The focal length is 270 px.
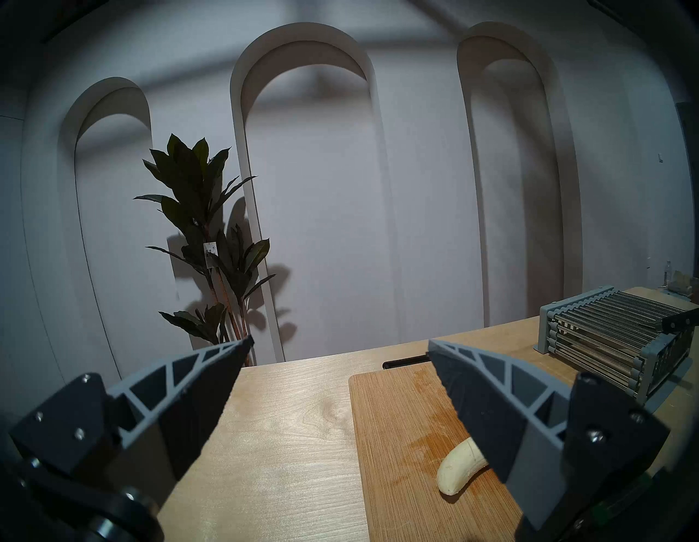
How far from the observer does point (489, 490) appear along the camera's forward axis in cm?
21.3

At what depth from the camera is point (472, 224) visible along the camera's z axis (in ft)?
4.953

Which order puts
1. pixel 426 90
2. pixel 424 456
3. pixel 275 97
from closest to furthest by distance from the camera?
1. pixel 424 456
2. pixel 426 90
3. pixel 275 97

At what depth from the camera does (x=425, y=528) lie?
19.2 cm

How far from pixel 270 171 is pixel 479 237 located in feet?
4.290

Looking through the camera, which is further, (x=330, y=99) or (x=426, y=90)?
(x=330, y=99)

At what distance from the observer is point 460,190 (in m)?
1.477

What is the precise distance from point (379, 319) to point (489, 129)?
1.461 m

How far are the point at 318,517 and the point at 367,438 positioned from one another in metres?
0.108

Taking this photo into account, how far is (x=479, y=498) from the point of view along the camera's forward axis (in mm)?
207

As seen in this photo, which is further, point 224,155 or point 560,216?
point 560,216

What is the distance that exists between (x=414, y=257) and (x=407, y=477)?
53.14 inches

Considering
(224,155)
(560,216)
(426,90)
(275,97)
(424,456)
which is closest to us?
(424,456)

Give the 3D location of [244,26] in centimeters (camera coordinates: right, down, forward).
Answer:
(-55.5, -137.1, 125.3)

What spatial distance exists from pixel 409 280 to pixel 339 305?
1.599ft

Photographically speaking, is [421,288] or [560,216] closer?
[421,288]

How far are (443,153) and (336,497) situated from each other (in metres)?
1.593

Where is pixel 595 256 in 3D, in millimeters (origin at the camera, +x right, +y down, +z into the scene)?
(1748, -91, 1573)

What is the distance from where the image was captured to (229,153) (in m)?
1.364

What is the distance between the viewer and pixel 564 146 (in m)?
1.551

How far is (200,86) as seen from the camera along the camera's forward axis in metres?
1.294

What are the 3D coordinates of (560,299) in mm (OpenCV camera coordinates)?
(1656, 232, 1820)

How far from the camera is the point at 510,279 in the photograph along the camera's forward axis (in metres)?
1.772
